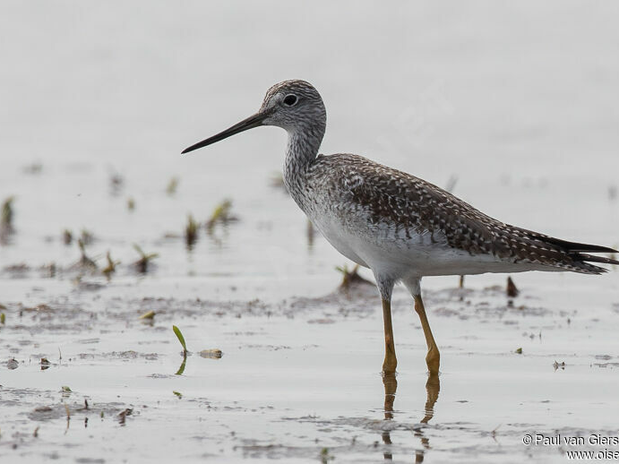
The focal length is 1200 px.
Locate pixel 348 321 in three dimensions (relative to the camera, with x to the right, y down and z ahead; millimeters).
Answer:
(335, 775, 10430)

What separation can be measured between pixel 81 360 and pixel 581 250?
3.75 m

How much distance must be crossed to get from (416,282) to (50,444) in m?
3.63

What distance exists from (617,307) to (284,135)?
31.1 feet

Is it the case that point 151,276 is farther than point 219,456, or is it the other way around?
point 151,276

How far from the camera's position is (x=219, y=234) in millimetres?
14625

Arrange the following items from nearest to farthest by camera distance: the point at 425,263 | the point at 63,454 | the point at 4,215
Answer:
the point at 63,454 < the point at 425,263 < the point at 4,215

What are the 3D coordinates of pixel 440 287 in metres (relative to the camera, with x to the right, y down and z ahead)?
(1.29, 0.54, 11.87)

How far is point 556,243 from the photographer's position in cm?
893

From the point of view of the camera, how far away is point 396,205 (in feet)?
29.1

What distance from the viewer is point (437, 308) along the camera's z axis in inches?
429

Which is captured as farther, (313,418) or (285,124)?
(285,124)

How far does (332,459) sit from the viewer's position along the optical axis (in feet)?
20.8

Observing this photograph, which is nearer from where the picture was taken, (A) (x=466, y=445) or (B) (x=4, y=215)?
(A) (x=466, y=445)

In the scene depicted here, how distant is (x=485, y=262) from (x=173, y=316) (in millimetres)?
3018

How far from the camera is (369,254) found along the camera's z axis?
9.03 meters

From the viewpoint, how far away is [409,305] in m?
11.2

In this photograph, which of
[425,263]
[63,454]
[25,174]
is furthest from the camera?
[25,174]

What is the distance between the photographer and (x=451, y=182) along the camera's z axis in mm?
14985

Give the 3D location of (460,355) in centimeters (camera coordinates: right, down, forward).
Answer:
(116, 94, 920)

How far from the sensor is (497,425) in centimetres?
706

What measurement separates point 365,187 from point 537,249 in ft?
4.42

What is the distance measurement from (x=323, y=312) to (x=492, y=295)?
1757mm
